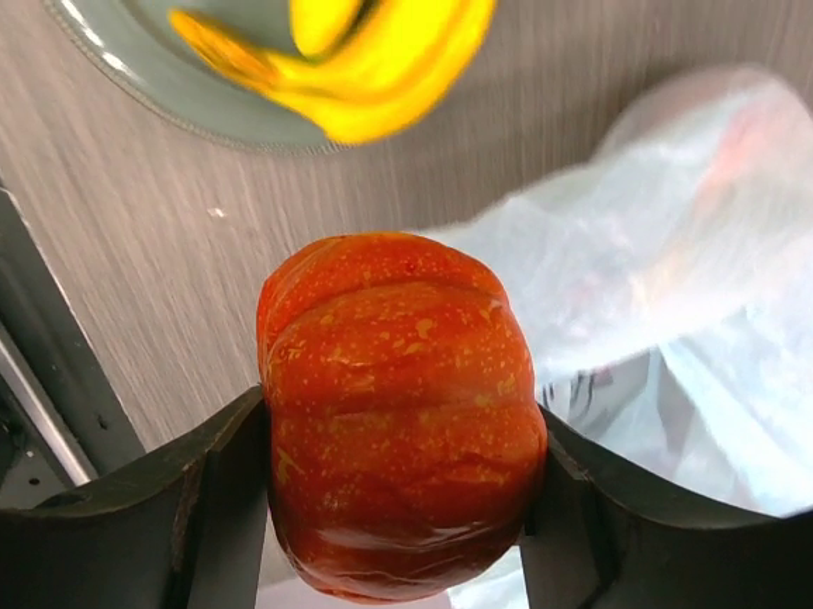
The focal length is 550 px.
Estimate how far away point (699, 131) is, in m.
0.246
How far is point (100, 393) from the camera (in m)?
0.361
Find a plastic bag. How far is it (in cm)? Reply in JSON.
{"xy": [675, 274], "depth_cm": 24.8}
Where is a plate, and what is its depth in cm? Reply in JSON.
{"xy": [125, 35], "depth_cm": 24.3}
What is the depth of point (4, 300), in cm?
31.7
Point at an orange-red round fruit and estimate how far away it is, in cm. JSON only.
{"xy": [410, 429], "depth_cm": 9.5}
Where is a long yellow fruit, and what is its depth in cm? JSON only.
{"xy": [319, 21], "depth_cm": 22.3}
